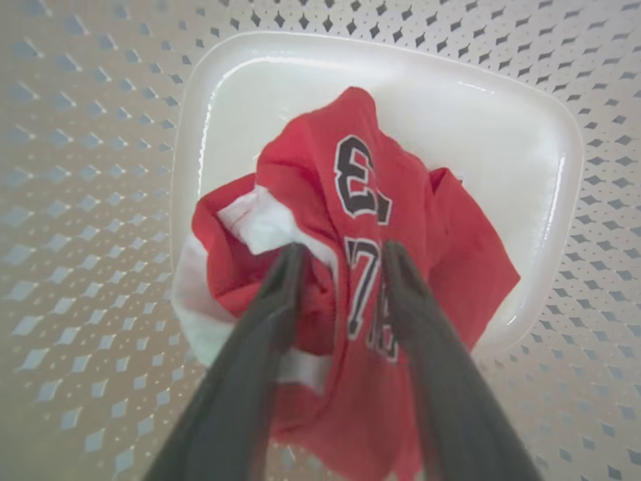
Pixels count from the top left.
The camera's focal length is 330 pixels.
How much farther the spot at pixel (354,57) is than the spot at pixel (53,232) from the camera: 69 mm.
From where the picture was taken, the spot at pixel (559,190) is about 212 mm away.
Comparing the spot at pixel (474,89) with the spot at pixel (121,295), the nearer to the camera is the spot at pixel (121,295).
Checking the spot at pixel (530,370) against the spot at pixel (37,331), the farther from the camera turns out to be the spot at pixel (530,370).
